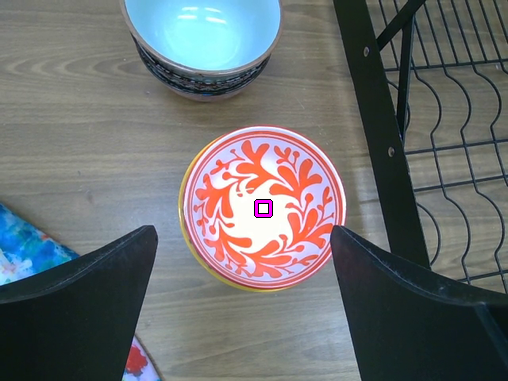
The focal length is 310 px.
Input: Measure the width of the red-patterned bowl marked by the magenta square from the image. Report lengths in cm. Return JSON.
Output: {"value_cm": 11.8}
